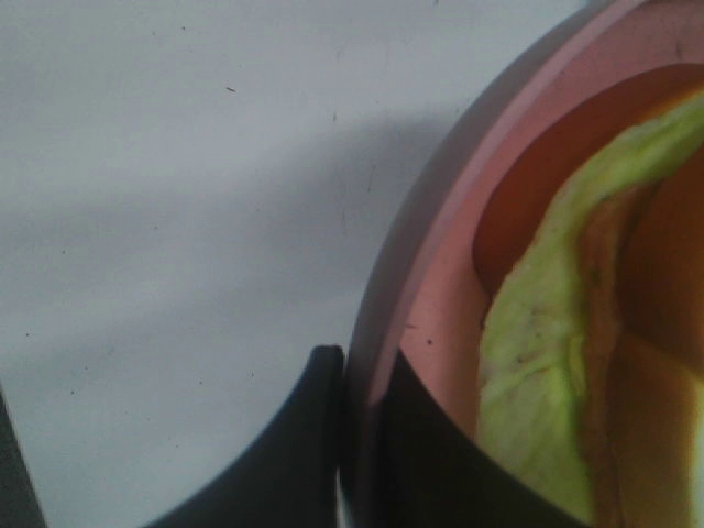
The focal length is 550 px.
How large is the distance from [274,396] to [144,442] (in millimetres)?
67

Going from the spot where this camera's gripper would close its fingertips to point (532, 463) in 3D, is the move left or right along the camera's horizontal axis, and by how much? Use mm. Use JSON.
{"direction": "right", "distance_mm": 41}

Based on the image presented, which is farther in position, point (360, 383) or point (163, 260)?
point (163, 260)

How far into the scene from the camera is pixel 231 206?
25.6 centimetres

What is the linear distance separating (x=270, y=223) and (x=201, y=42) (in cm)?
8.7

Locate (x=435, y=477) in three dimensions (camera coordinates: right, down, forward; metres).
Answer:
(0.010, 0.030, 0.070)

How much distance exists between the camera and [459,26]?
29.4 centimetres

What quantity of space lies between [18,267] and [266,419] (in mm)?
146

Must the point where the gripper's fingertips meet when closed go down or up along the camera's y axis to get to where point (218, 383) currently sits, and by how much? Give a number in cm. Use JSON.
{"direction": "down", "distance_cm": 4.0}

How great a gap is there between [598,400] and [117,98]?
7.89 inches

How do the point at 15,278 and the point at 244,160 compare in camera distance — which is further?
the point at 244,160

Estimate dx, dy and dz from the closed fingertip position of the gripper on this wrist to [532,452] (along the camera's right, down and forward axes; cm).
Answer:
(4.1, 1.6, 0.5)

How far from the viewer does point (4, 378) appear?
229 mm

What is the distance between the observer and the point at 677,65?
0.12 metres

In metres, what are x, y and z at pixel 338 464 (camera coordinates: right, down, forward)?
(-0.002, 0.038, 0.095)

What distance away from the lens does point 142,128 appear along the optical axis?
228 mm

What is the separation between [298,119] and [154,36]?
0.233ft

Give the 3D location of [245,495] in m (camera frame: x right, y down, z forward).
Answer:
(-0.013, 0.030, 0.066)

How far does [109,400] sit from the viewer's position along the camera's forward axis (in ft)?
0.83

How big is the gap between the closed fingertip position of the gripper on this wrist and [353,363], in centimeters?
2.2

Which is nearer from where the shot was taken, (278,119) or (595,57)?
(595,57)

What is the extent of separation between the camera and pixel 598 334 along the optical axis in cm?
11.6

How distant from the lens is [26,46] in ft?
0.66

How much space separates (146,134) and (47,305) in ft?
0.27

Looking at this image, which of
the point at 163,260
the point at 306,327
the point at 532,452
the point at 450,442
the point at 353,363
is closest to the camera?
the point at 450,442

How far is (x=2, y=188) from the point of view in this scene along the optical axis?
0.687ft

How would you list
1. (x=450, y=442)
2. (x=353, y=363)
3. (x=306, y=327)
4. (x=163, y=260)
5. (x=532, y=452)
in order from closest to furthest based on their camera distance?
(x=450, y=442) → (x=353, y=363) → (x=532, y=452) → (x=163, y=260) → (x=306, y=327)
